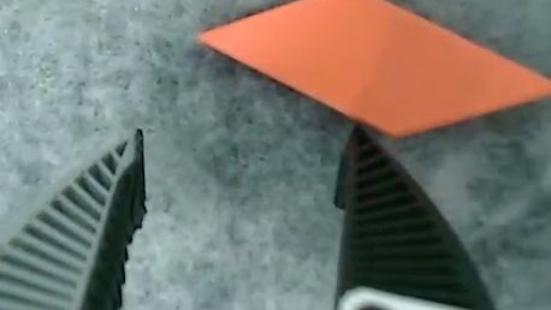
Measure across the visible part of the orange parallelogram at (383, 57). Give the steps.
Real size: about 2.5 cm
Opposite edges: (354, 118), (406, 10)
Size in the image = sqrt((406 - 354)^2 + (118 - 10)^2) = 120 px
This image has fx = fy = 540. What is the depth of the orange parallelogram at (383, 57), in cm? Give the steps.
Depth = focal length * real size / size in the image = 540 * 2.5 / 120 = 11.2 cm
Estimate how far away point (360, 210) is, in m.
0.10
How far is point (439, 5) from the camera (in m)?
0.12
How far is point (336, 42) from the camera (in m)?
0.12
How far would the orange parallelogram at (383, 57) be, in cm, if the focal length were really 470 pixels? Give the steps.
Depth = focal length * real size / size in the image = 470 * 2.5 / 120 = 9.8 cm
